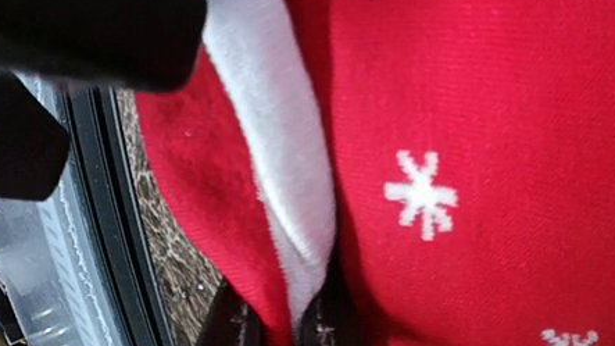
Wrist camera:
> Work out how far the red fabric at pixel [493, 15] is from the camera's viewpoint. Answer in a sentence.
Along the camera's viewing axis, the red fabric at pixel [493, 15] is 0.048 m out.
> How far must I translate sideways so my jaws align with the red fabric at pixel [493, 15]? Answer in a sentence.
The lateral shift required before the jaws line up with the red fabric at pixel [493, 15] is 0.022 m to the right.
